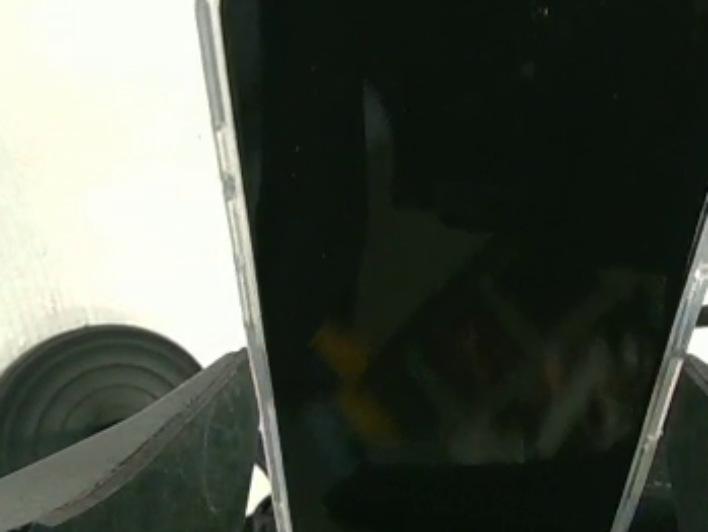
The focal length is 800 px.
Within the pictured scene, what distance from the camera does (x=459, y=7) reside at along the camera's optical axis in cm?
9.5

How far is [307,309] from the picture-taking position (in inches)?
5.19

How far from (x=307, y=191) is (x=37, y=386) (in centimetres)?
31.6

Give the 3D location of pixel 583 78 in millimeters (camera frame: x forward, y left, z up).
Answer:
(97, -29, 24)

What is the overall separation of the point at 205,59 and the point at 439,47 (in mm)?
31

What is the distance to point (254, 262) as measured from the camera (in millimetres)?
127

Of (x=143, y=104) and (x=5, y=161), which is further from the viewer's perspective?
(x=143, y=104)

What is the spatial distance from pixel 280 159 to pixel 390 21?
0.086ft

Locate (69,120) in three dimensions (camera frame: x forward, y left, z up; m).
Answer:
(0.427, 0.141, 0.073)

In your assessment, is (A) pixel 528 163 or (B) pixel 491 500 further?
(B) pixel 491 500

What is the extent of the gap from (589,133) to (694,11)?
20 millimetres

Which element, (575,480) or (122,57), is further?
(122,57)

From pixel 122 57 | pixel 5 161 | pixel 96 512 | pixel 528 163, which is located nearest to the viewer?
pixel 96 512

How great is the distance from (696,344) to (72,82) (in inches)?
20.40

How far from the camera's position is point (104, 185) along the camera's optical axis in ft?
1.411

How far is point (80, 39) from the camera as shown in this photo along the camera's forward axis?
436 millimetres

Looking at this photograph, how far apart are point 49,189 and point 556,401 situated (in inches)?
13.40

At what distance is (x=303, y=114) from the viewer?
4.27 inches

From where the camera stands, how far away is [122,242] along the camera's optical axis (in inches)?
16.90

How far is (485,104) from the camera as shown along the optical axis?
102 millimetres

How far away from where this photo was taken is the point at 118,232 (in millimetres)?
430

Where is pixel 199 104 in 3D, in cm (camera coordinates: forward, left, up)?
(46.2, 8.4, 9.0)

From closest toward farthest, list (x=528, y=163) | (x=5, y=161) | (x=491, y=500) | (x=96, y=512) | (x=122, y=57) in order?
(x=96, y=512), (x=528, y=163), (x=491, y=500), (x=5, y=161), (x=122, y=57)
